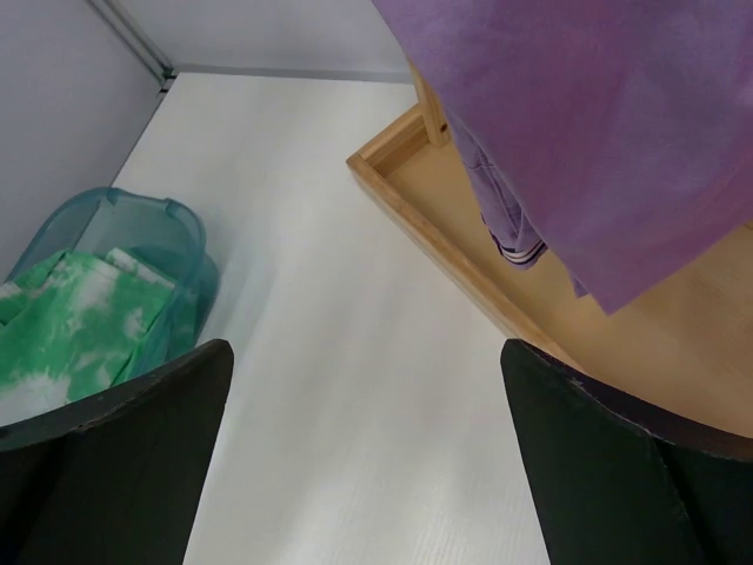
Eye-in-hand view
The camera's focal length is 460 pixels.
The horizontal offset in the image from the tool tip to the purple cloth @ (610,108) is 7.2 centimetres right.
To line the gripper up with the tray @ (675,347), it needs to move 25.5 centimetres right.
Measured along the approach axis, the fingertips are short of the tray @ (675,347) by 12.5 centimetres.
Along the tool axis, the purple cloth @ (610,108) sits beyond the tool tip by 4.5 centimetres.
